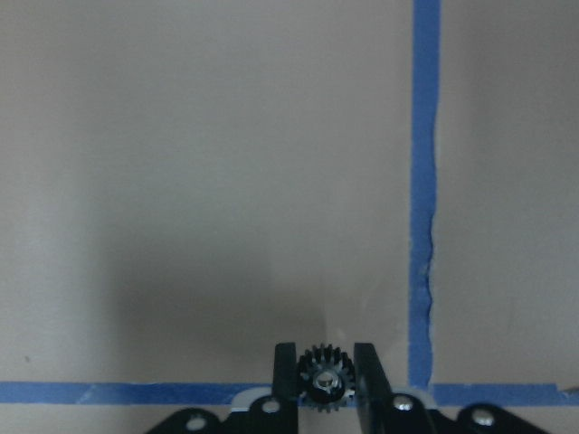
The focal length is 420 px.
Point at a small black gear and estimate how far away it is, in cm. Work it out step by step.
Pixel: (327, 368)
Endpoints: (322, 344), (331, 409)
Apparent size = √((331 - 322)² + (409 - 344)²) = 66 px
True size ≈ 2.3 cm
Distance = focal length × true size / apparent size = 420 × 2.3 / 66 = 14.6 cm
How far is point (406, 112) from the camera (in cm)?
18.2
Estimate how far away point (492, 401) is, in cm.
19.7
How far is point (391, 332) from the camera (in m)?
0.194
